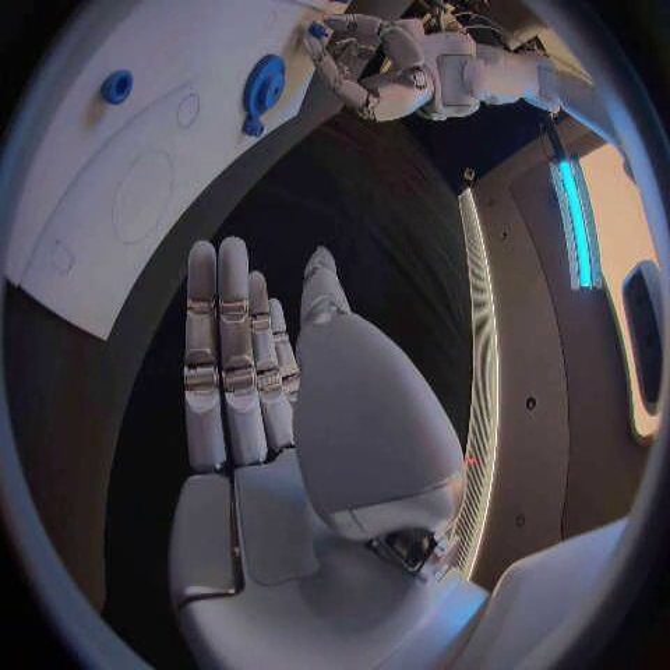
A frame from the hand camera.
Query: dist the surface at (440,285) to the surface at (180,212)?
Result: 1.21 meters
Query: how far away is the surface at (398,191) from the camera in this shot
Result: 0.99 meters
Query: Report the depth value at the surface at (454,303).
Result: 1.08 meters
